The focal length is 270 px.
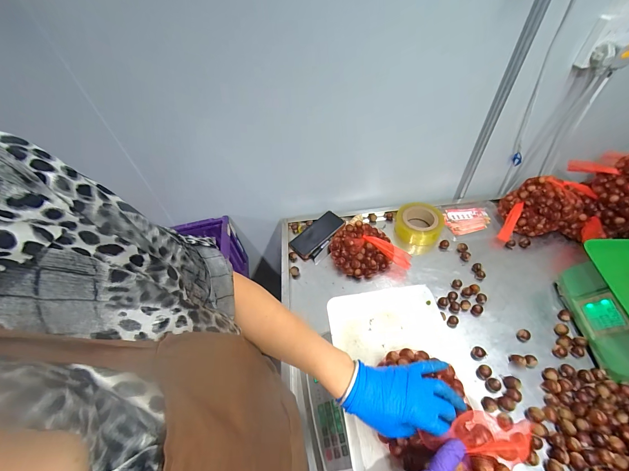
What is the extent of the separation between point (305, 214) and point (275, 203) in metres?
0.10

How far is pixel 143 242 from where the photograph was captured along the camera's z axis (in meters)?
0.23

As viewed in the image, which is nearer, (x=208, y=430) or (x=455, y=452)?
(x=208, y=430)

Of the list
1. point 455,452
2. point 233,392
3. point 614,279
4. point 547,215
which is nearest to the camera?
point 233,392

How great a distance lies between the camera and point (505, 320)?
59.7cm

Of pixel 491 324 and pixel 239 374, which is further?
pixel 491 324

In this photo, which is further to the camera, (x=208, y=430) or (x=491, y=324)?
(x=491, y=324)

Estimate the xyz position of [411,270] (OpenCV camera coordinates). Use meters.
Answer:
(0.247, 0.089, 0.697)

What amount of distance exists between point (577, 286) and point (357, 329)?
0.49m

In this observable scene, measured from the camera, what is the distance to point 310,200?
2.687ft

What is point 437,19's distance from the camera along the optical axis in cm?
44.0

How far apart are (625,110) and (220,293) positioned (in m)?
1.51

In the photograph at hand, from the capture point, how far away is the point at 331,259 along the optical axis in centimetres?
74.3

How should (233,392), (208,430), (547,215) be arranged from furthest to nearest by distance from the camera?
(547,215)
(233,392)
(208,430)

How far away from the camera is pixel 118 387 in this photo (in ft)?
0.53

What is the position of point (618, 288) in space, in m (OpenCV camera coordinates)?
(0.586, 0.102, 0.525)

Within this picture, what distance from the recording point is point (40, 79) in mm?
539

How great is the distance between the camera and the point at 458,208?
80.7 centimetres

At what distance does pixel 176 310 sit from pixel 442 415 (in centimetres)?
33.8

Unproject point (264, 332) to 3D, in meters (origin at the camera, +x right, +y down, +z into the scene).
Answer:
(-0.067, 0.130, 0.364)

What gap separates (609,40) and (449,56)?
0.948 feet

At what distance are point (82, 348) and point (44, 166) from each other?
119mm

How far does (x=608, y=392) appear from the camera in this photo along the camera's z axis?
482 millimetres
